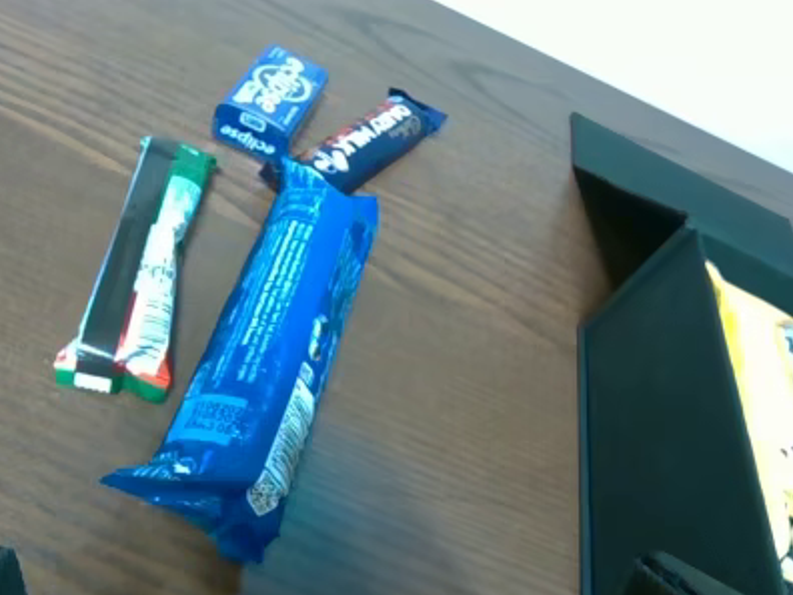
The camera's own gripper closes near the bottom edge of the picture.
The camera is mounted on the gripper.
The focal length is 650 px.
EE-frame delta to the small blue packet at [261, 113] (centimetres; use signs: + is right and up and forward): [-2.8, 3.8, 27.3]
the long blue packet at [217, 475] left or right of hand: left
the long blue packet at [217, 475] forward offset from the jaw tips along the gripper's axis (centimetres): 8.1
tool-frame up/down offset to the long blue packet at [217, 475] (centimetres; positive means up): -4.1
